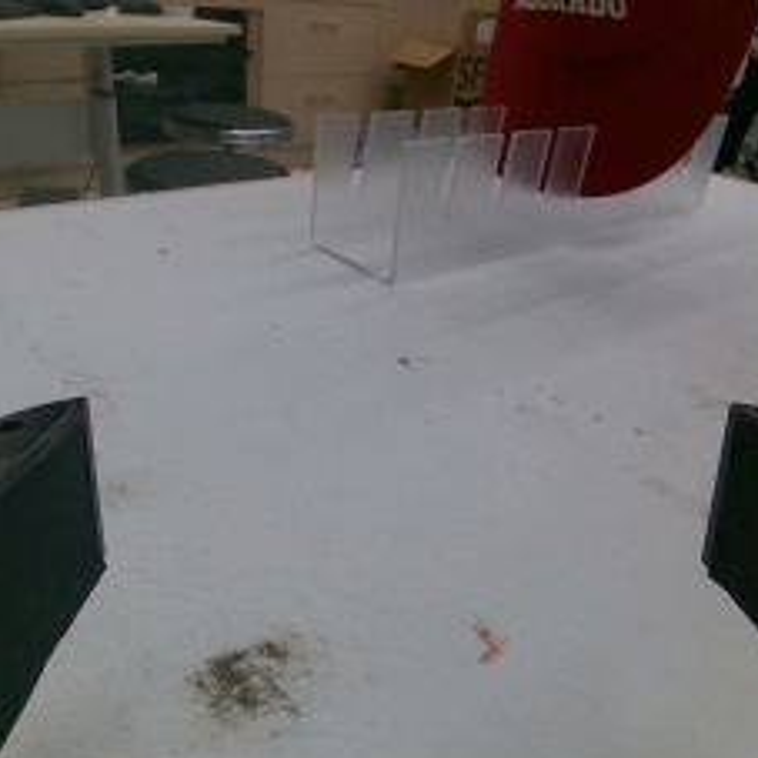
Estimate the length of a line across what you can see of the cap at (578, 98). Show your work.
Real size ≈ 12.9 cm
Edges: (485, 98), (722, 98)
Size in the image = 722 - 485 = 237 px
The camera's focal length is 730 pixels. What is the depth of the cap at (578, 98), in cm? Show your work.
Depth = focal length · real size / size in the image = 730 · 12.9 / 237 = 39.7 cm
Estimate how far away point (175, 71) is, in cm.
241.8
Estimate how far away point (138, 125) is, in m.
2.43
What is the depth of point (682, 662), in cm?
16.9
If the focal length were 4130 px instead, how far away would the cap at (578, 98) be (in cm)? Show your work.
Depth = focal length · real size / size in the image = 4130 · 12.9 / 237 = 224.8 cm
